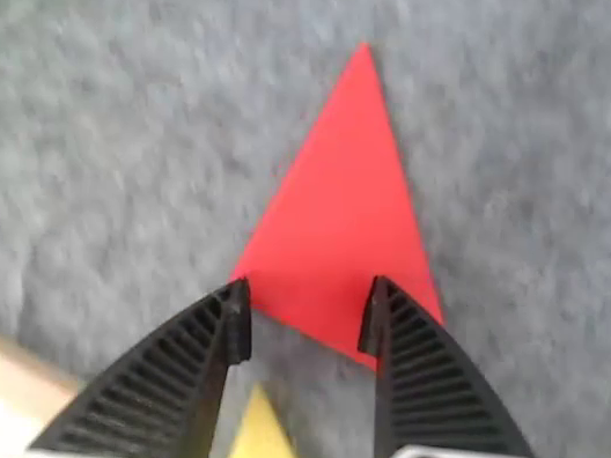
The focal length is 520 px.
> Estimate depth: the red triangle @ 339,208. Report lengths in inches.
Approx. 5.2 inches
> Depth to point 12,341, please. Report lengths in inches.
Approx. 4.9 inches
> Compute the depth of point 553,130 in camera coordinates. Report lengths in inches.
Approx. 5.4 inches
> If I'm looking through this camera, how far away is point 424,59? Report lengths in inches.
Approx. 5.1 inches
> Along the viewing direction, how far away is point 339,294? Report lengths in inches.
Approx. 5.2 inches
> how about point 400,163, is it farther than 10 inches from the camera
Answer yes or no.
No
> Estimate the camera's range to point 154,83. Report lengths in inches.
Approx. 4.8 inches
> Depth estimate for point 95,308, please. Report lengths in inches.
Approx. 4.9 inches
